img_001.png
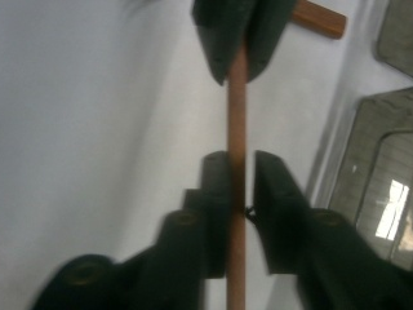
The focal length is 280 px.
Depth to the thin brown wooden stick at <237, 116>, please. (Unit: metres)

0.086

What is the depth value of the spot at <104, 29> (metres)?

0.163

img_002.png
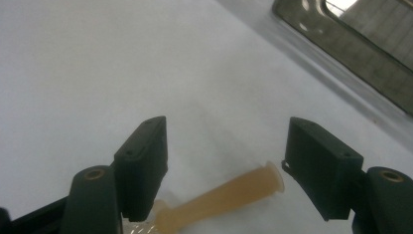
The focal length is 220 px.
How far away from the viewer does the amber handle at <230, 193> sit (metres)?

0.143

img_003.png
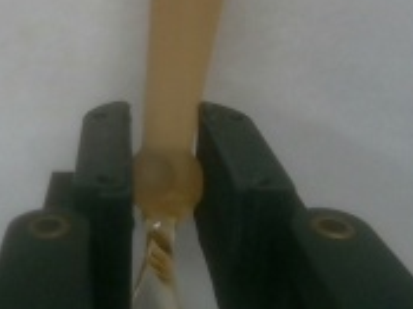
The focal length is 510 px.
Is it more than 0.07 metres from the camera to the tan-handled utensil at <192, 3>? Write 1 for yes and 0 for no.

1

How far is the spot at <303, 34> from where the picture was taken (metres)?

0.139

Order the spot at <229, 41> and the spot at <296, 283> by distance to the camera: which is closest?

spot at <296, 283>

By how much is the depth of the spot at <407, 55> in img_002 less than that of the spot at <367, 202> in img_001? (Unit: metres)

0.043

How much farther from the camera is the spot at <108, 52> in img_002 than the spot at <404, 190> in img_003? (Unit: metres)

0.034

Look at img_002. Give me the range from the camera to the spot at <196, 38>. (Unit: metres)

0.178

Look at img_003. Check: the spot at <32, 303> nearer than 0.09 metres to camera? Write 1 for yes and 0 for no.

1

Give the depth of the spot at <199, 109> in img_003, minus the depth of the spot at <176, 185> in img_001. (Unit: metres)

-0.092

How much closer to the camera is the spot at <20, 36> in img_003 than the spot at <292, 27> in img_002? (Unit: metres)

0.053

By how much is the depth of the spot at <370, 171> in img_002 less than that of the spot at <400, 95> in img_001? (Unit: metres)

0.117

